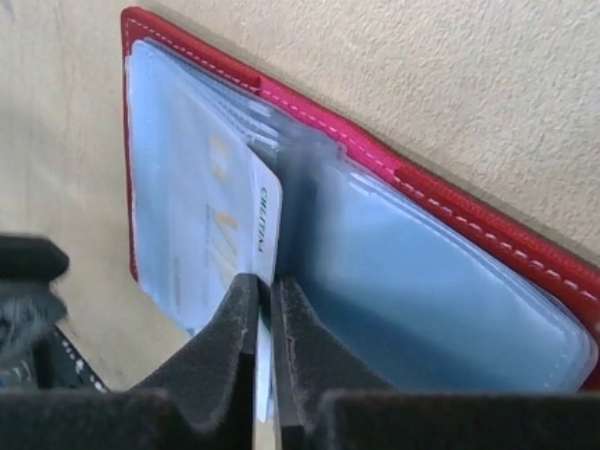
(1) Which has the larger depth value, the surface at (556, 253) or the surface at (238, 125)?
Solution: surface at (238, 125)
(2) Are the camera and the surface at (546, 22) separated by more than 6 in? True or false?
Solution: False.
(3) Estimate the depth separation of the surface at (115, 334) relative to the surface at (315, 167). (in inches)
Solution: 5.5
